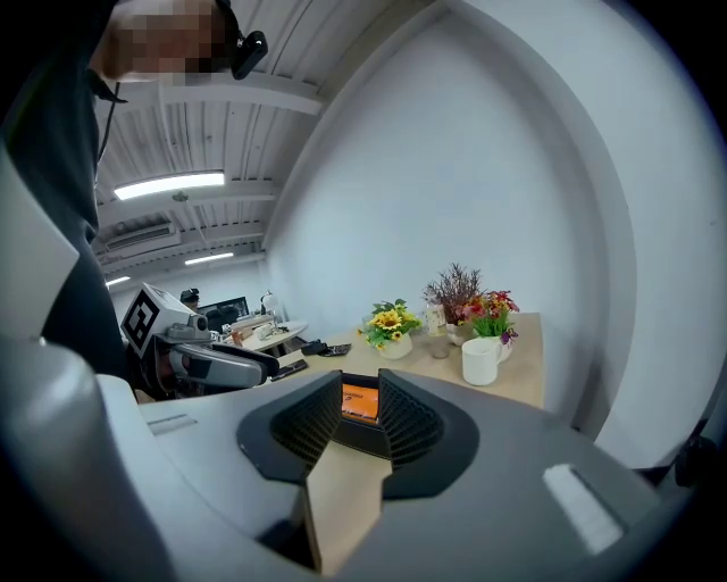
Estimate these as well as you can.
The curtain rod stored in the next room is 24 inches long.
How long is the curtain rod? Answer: The curtain rod is 24 inches long.
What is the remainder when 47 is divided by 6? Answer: The remainder is 5.
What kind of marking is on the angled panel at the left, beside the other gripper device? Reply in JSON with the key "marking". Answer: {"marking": "a black and white square fiducial marker"}
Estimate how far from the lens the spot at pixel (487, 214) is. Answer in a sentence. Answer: The spot at pixel (487, 214) has a depth from the camera of 65.1 cm.
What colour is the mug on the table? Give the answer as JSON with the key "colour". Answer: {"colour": "white"}
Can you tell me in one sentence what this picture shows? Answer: A gripper's jaws reach toward a table with potted flowers and a mug against a plain wall, while a person stands on the left in a room with a beamed ceiling.
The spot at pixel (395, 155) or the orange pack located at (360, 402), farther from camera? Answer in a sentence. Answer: For the spot at pixel (395, 155) versus the orange pack located at (360, 402), the deeper object is the spot at pixel (395, 155).
